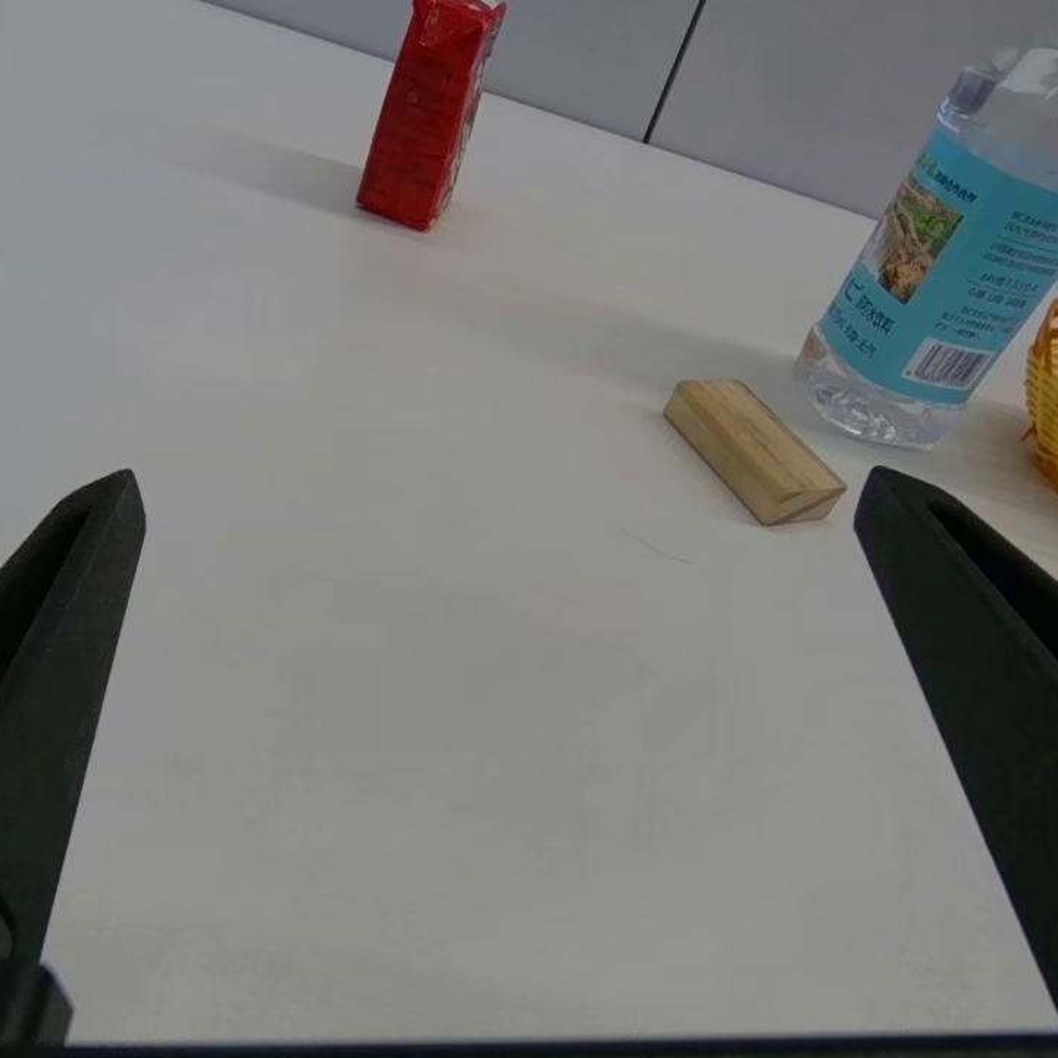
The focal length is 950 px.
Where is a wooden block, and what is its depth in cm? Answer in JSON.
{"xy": [731, 428], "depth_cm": 32.2}
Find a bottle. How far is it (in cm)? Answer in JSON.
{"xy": [1038, 152], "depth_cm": 30.1}
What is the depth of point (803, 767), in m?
0.234
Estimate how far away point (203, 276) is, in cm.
33.2
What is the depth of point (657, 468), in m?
0.319
